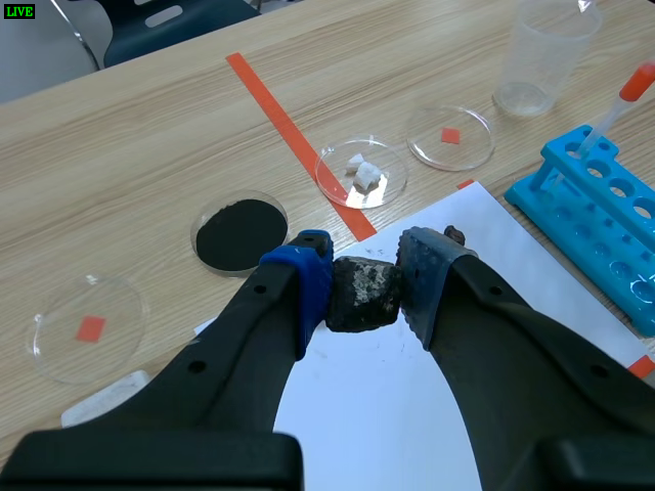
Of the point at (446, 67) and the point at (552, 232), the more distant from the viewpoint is the point at (446, 67).
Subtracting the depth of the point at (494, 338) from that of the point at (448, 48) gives 41.8 centimeters.
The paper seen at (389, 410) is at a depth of 29.4 centimeters.
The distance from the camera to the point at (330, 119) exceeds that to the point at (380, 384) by 14.8 centimeters.
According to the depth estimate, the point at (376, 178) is 39.4 centimeters from the camera.
